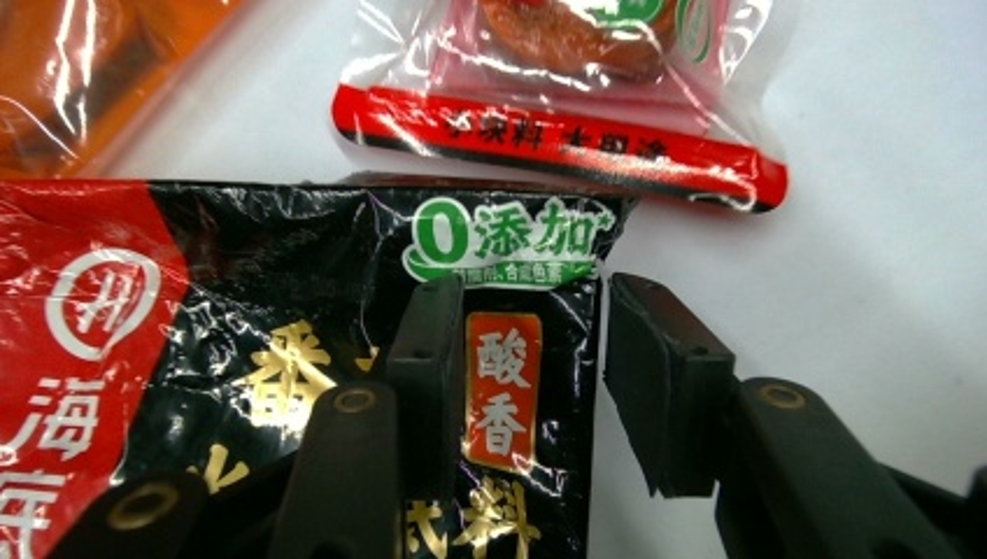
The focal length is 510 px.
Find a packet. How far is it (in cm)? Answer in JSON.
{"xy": [573, 87], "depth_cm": 12.1}
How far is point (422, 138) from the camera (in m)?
0.129
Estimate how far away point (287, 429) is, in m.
0.095
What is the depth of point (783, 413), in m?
0.063
